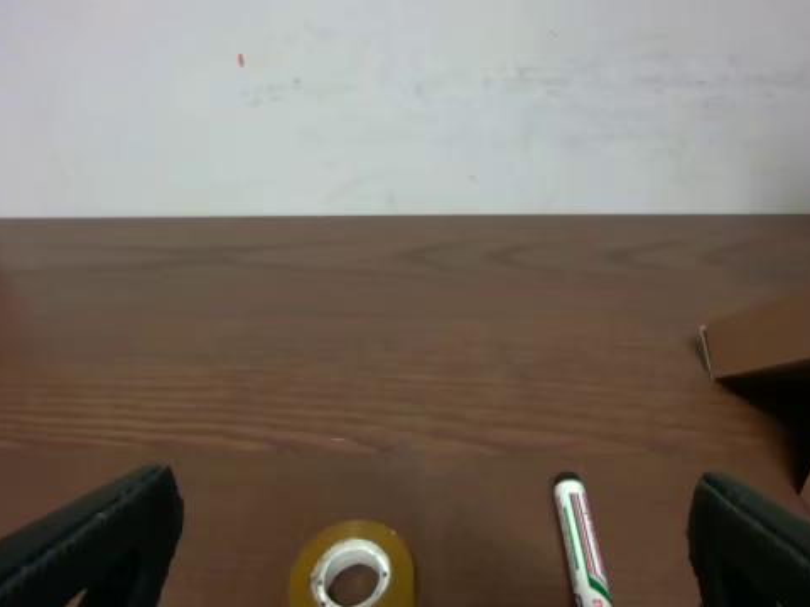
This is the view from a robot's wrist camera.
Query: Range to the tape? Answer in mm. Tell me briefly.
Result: The depth is 252 millimetres.
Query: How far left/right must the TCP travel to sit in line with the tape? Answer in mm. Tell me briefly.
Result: It's 34 millimetres left.
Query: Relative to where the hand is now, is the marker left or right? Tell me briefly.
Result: The marker? right.
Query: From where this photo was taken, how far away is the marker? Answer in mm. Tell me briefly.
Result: About 276 millimetres.
